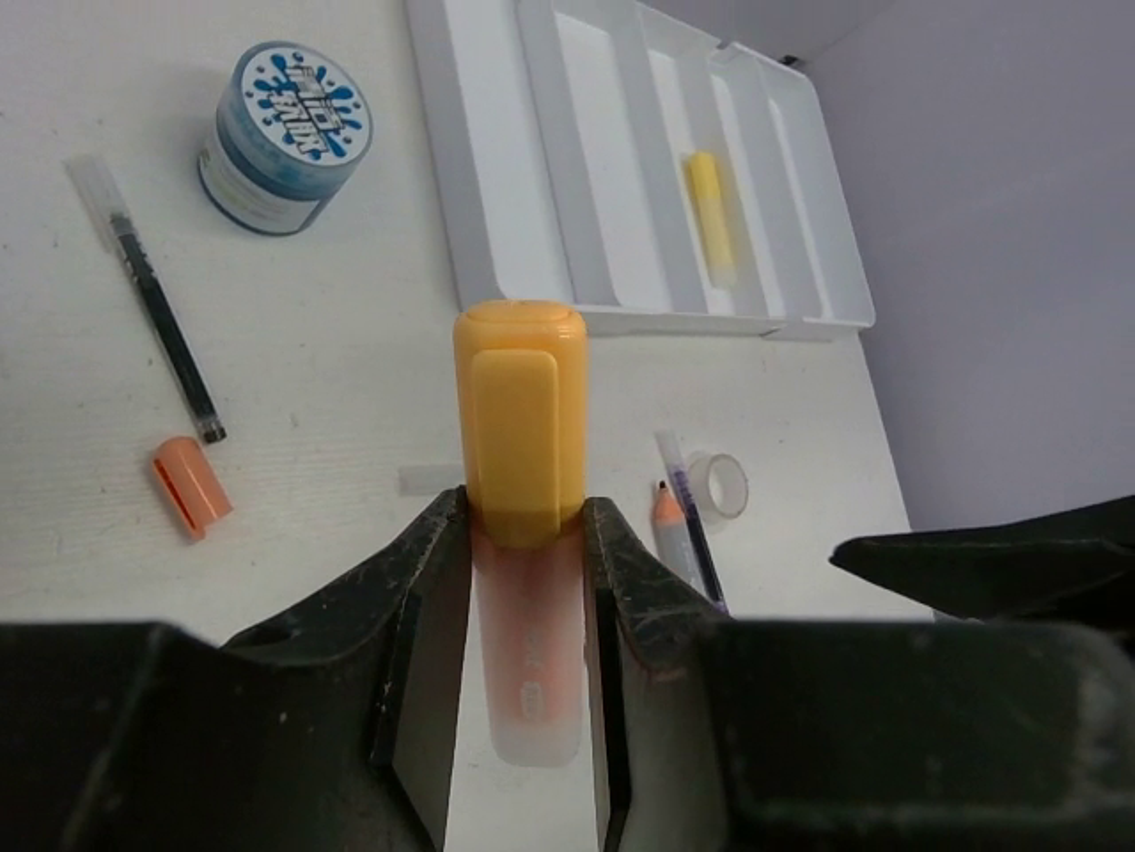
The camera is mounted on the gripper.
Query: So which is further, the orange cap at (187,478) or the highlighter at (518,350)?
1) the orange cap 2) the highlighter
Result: 1
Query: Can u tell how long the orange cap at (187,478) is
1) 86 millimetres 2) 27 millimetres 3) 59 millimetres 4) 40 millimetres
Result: 4
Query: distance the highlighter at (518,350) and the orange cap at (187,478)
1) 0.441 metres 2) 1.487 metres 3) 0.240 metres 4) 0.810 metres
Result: 3
